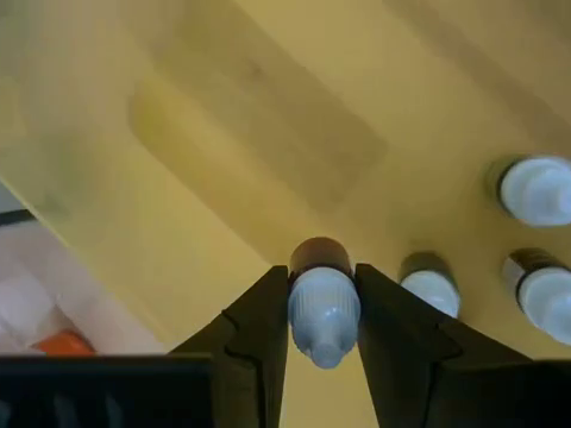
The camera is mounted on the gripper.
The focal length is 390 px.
Q1. The white-capped bottle at [563, 307] would end up on which side, right or left, if the picture were turned through 360°?
A. right B. left
A1. A.

Q2. Does moving the white-capped bottle at [563, 307] a short way to the left in the image take it farther from the white cap at [325, 303]?
A. no B. yes
A2. A.

